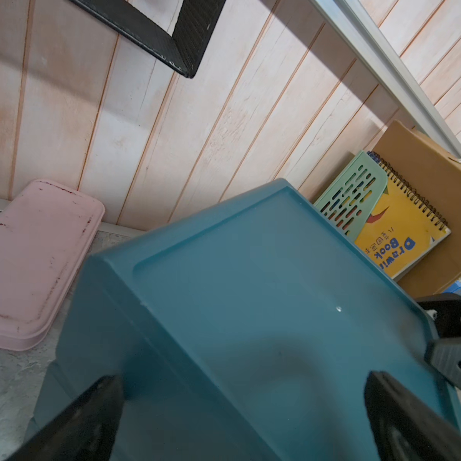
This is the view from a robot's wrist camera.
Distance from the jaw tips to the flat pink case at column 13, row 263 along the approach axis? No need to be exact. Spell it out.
One hundred fifty-two millimetres.
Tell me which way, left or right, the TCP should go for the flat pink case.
Left.
